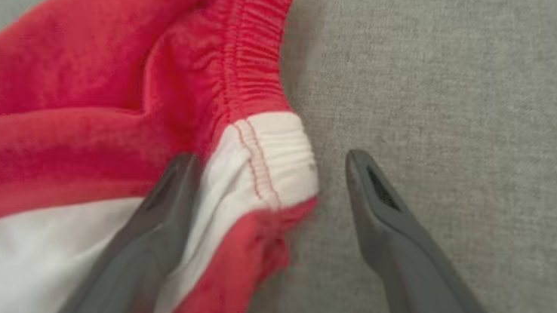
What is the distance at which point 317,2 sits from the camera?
0.15m

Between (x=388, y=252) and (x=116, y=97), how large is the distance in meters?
0.09

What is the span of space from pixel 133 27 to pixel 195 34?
0.062 ft

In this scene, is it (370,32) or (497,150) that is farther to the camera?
(370,32)

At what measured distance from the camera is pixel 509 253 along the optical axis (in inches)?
3.45

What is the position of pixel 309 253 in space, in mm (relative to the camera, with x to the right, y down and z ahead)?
(8, 27, 101)

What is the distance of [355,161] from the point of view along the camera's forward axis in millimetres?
100

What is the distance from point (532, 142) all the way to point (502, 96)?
0.055 feet

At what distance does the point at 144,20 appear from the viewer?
116 mm

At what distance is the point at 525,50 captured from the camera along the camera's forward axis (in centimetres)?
11.2

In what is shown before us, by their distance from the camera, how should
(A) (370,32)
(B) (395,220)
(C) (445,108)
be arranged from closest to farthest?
(B) (395,220) → (C) (445,108) → (A) (370,32)

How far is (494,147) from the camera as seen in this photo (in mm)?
100

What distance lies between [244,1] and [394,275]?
0.10 meters

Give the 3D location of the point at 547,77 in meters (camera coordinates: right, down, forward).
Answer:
(0.080, -0.024, 0.105)

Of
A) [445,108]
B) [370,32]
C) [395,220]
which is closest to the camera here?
[395,220]

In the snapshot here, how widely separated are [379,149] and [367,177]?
0.02m

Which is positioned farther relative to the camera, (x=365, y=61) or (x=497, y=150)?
(x=365, y=61)

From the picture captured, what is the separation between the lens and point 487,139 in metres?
0.10

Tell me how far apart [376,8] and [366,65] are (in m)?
0.03

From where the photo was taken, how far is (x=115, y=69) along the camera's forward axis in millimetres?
116

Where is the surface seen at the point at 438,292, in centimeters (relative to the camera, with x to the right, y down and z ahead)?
(2.9, 2.4, 6.5)

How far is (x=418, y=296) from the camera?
0.07 metres
